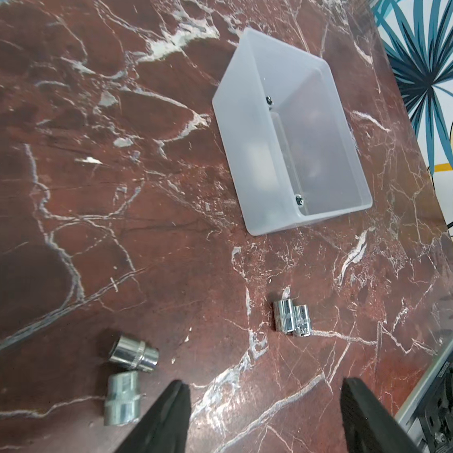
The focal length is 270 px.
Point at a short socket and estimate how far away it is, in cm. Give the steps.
Pixel: (133, 353)
Endpoints: (112, 348), (157, 361)
Apparent size = sqrt((157 - 112)^2 + (361 - 348)^2) = 47 px
Physical size ≈ 2.6 cm
Depth = focal length * physical size / apparent size = 270 * 2.6 / 47 = 14.9 cm
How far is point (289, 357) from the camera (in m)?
0.24
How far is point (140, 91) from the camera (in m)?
0.22
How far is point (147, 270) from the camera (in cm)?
18.7
